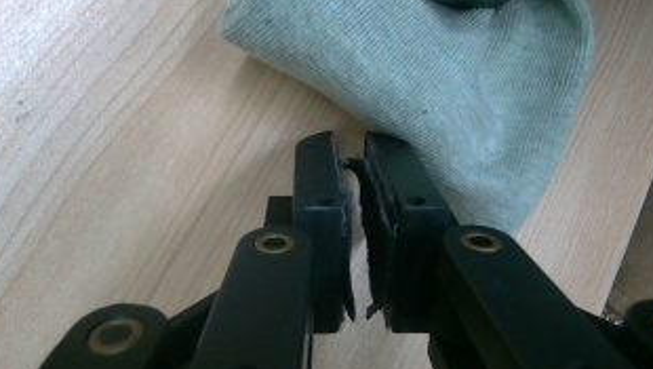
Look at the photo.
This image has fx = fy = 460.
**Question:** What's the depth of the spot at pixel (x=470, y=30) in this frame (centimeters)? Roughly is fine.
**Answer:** about 10 centimeters

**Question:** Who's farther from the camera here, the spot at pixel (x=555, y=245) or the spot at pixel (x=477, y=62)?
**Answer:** the spot at pixel (x=555, y=245)

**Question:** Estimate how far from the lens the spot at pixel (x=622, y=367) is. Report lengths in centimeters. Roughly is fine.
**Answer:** about 5 centimeters

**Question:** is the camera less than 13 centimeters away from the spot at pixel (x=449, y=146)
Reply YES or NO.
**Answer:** YES

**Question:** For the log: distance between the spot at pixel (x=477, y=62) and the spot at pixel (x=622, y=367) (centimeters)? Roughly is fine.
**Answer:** about 7 centimeters

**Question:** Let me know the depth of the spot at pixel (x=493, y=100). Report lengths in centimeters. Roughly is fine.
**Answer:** about 11 centimeters

